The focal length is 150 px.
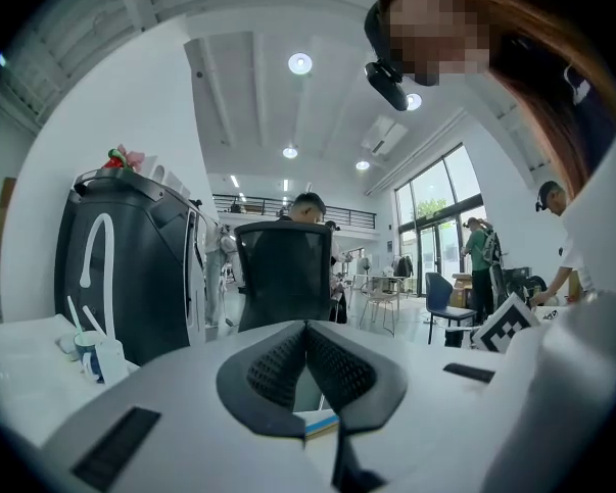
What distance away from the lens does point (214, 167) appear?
547.9cm

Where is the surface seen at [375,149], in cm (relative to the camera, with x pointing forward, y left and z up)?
(451.0, -229.3, 327.5)

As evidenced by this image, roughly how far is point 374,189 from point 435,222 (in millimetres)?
3064

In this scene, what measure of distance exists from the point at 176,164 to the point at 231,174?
4488 millimetres

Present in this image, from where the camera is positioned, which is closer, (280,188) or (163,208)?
(163,208)

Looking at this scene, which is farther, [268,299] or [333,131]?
[333,131]

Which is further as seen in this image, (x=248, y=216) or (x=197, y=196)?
(x=248, y=216)

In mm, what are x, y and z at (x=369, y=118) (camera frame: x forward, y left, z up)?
(4135, -2081, 4277)

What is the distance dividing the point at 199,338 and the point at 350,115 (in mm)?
6338

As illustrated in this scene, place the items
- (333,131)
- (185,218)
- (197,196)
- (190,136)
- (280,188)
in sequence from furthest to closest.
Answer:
1. (280,188)
2. (333,131)
3. (197,196)
4. (190,136)
5. (185,218)

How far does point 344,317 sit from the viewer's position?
1.317 metres

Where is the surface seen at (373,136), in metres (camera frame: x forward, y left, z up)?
(4.534, -2.311, 3.861)

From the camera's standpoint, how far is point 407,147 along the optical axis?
4.501m

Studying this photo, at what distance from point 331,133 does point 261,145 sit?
288.1 cm

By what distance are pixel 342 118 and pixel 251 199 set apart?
475.9cm

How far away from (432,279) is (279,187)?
646.9 centimetres

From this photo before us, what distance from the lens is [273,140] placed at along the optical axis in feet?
17.977

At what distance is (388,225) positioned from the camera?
6128mm

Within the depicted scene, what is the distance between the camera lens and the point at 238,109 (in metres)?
4.011

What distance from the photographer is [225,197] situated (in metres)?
6.122

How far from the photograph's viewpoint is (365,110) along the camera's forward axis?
3869mm

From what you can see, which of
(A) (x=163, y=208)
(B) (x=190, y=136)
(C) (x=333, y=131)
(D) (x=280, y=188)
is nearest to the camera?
(A) (x=163, y=208)

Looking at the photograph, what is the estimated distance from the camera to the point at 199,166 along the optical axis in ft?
8.423
